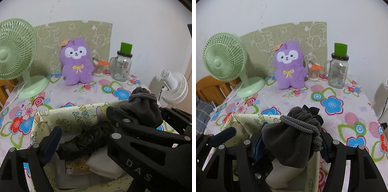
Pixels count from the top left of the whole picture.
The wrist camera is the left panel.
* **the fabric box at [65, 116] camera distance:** 15.5 centimeters
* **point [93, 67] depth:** 39.4 centimeters
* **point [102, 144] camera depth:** 15.0 centimeters
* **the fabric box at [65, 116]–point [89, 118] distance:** 4.8 centimeters
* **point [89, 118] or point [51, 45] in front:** point [89, 118]
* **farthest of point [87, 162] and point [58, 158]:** point [58, 158]
